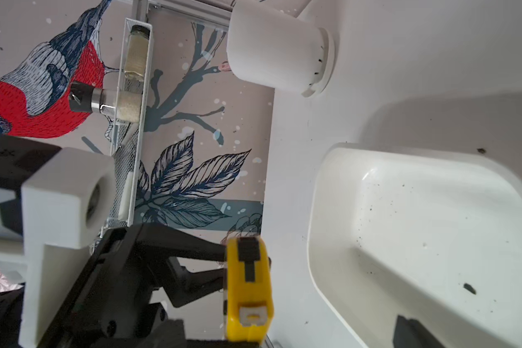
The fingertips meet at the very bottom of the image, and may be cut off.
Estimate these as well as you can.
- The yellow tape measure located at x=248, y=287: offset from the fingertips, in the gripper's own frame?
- Left 2.0 cm, then down 2.0 cm, then forward 3.7 cm
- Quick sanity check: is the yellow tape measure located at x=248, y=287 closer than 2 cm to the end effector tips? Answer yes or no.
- No
